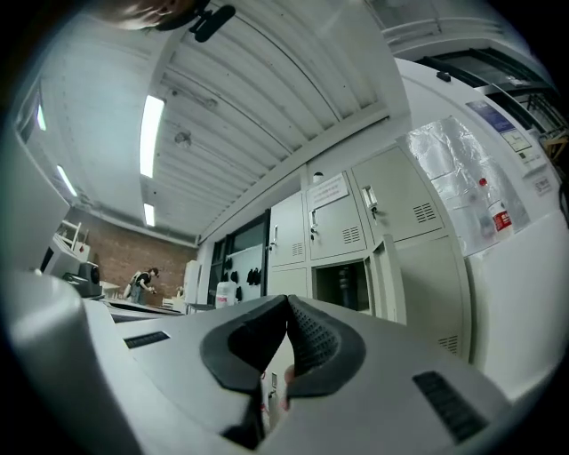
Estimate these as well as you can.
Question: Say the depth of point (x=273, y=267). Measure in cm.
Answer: Maybe 82 centimeters.

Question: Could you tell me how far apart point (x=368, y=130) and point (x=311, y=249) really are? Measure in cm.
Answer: Somewhere around 150 centimeters.

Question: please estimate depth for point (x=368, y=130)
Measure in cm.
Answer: That's 116 centimeters.

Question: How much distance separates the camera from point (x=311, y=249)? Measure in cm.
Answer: Around 67 centimeters.

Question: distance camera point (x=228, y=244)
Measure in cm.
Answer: Somewhere near 355 centimeters.

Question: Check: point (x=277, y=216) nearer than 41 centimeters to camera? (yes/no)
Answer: No.

